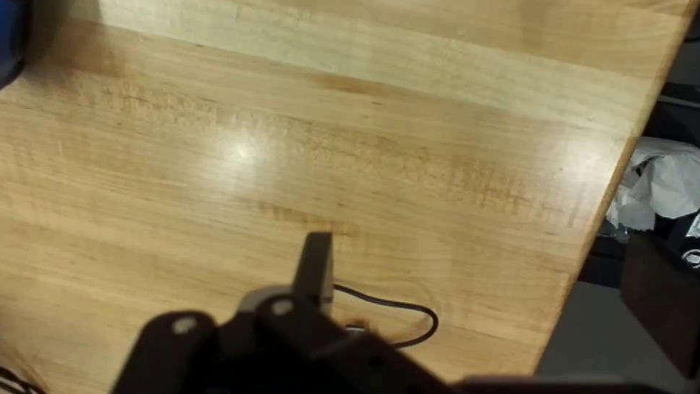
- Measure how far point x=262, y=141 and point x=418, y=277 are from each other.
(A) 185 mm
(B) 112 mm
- B
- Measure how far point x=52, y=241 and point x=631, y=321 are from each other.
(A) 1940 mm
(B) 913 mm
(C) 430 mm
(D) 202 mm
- B
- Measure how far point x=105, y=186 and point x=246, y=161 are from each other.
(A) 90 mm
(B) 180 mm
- A
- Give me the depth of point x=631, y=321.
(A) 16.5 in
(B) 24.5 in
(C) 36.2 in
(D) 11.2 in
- C
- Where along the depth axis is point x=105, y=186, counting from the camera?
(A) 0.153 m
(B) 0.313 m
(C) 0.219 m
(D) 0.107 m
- B
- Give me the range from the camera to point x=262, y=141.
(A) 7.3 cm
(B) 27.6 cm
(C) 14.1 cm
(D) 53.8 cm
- B
